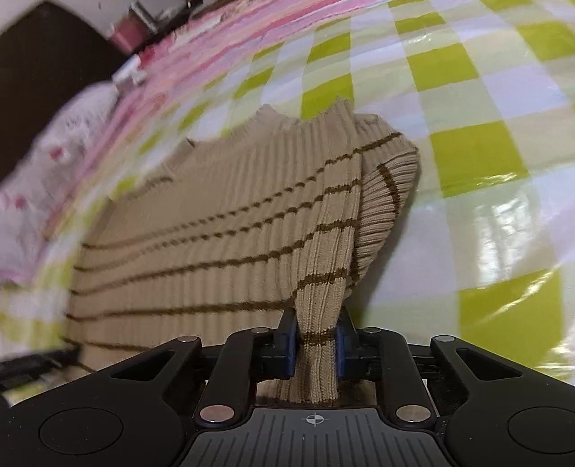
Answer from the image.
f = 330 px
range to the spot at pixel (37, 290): 52.9 cm
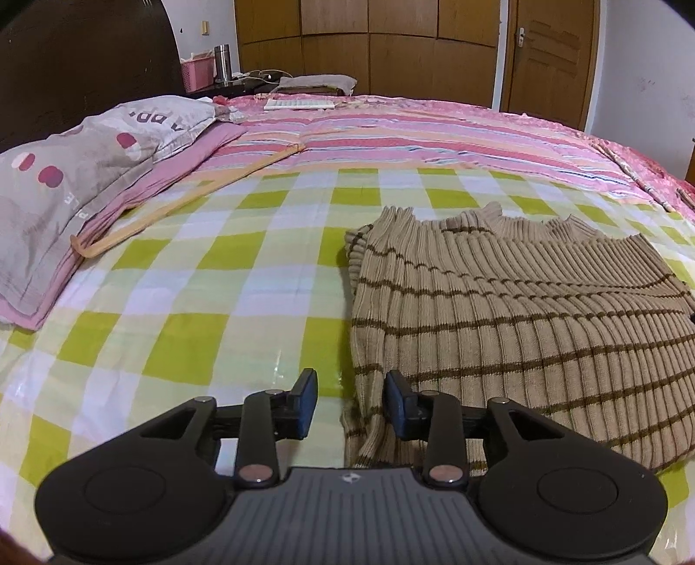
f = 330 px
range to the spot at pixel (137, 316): 22.6 cm
